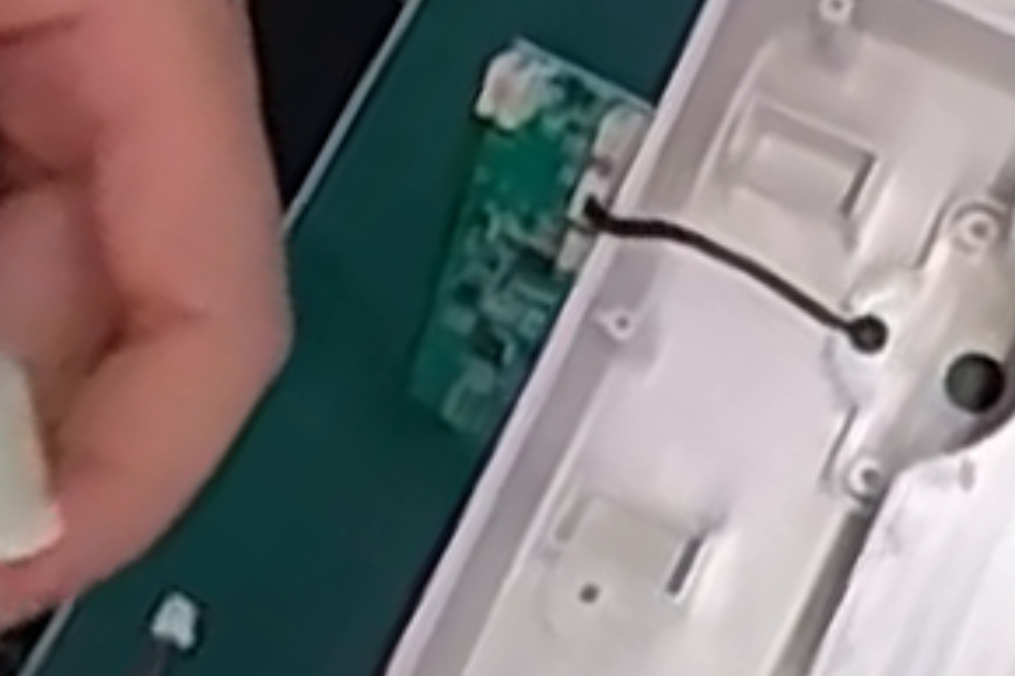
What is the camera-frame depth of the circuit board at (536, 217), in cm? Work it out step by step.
Edges: (579, 66), (417, 405)
Real span parallel to the image plane ≈ 5.3 cm
Span in the image = √((579 - 417)² + (405 - 66)²) = 376 px
Focal length ≈ 2450 px
Distance = focal length · real span / span in the image = 2450 · 5.3 / 376 = 34.5 cm
